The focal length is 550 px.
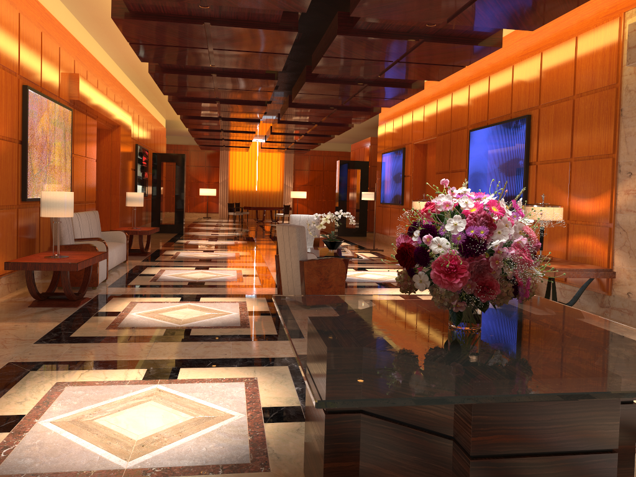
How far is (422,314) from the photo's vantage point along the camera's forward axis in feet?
8.77

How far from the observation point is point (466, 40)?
7.00m

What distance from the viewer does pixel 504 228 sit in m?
2.20

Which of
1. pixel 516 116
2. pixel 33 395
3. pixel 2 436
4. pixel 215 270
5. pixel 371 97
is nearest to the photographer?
pixel 2 436

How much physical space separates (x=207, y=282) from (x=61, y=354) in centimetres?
374

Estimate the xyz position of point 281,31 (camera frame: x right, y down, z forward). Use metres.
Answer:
(-0.45, -2.24, 6.65)

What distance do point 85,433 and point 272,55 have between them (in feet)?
19.7

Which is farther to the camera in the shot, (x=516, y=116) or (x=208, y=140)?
(x=208, y=140)

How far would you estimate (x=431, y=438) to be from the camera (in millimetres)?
1926

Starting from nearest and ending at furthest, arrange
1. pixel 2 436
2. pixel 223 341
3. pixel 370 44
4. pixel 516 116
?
pixel 2 436 < pixel 223 341 < pixel 370 44 < pixel 516 116

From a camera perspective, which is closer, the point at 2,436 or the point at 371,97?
the point at 2,436

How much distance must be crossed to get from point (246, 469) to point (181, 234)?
1486 cm

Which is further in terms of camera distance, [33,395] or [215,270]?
[215,270]

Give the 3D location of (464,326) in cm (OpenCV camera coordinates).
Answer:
(63, 47, 238)

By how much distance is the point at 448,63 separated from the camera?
26.1ft

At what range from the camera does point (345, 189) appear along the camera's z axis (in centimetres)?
1803

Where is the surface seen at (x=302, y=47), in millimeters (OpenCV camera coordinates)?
(-306, -3264, 10631)

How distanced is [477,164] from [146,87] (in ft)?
32.3

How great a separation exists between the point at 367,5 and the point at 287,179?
23.6m

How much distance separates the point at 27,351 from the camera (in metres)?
4.38

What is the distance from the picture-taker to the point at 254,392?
3.62 metres

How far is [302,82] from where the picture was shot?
10056 mm

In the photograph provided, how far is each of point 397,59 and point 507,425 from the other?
686 cm
